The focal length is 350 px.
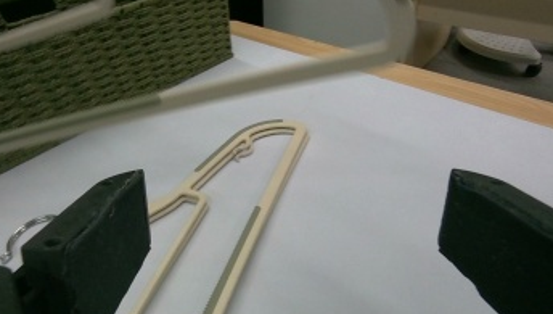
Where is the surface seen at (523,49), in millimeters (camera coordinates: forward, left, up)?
(1617, -1109, 485)

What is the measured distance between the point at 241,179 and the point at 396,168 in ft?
0.491

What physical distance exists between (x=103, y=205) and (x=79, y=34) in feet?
1.226

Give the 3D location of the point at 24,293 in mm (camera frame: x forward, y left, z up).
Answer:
(58, 43, -24)

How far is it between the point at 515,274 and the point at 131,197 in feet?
0.288

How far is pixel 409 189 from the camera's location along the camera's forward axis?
320 mm

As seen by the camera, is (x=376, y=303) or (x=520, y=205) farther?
(x=376, y=303)

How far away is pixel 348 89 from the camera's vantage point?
459 millimetres

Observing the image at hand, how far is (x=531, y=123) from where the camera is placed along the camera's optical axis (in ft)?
1.261

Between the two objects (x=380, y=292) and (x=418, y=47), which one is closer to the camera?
(x=380, y=292)

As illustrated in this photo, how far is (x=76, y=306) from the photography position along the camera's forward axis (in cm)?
6.1

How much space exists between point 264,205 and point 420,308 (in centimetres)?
14.0

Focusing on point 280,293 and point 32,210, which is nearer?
point 280,293

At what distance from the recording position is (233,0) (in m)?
1.422

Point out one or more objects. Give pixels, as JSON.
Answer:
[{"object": "flat hanger", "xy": [269, 198]}, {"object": "raised hanger", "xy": [164, 95]}]

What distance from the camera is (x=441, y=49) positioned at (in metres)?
1.876

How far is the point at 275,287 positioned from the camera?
25.1cm

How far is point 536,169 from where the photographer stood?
0.331 meters
